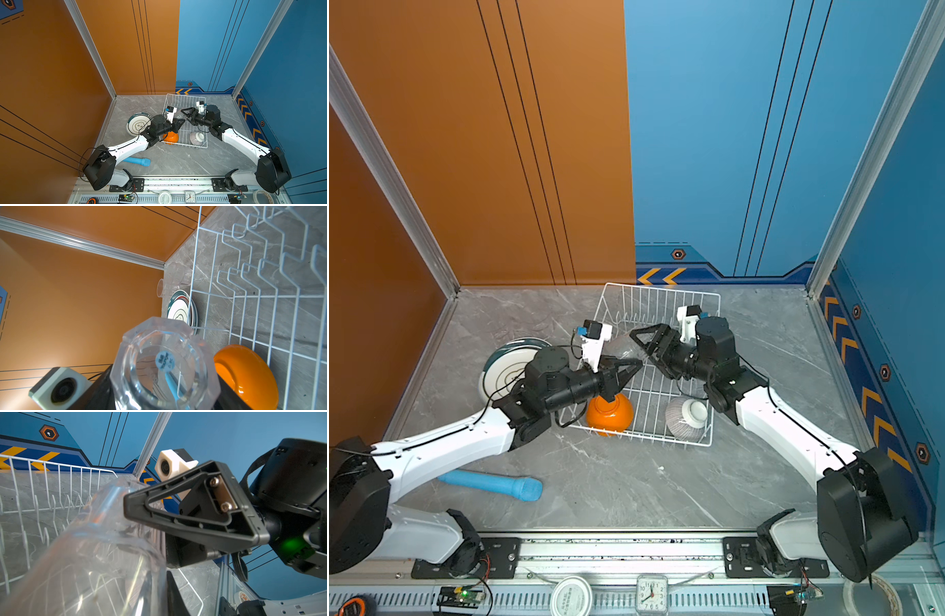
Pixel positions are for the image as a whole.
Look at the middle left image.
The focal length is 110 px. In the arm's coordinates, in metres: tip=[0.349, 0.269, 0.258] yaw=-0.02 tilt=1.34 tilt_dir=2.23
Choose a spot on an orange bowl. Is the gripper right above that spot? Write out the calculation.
Orange bowl: pixel (248, 374)
Going straight down, the gripper lands at: (304, 362)
Error right in the image ≈ -0.047 m
Error up in the image ≈ -0.017 m
Image right, in the arm's axes = (cos(yaw), sin(yaw)) = (cos(-0.02), sin(-0.02)) = (1.000, -0.020)
Image up, in the arm's axes = (-sin(yaw), cos(yaw)) = (0.020, 1.000)
Move = error right * image right + error up * image up = -0.047 * (1.000, -0.020) + (-0.017) * (0.020, 1.000) = (-0.047, -0.016) m
Target = tip + move = (0.349, 0.269) + (-0.047, -0.016) = (0.302, 0.253) m
Distance to move = sqrt((-0.047)^2 + (-0.016)^2) = 0.050 m
Lined up (within 0.02 m)? 0.050 >= 0.02, so no
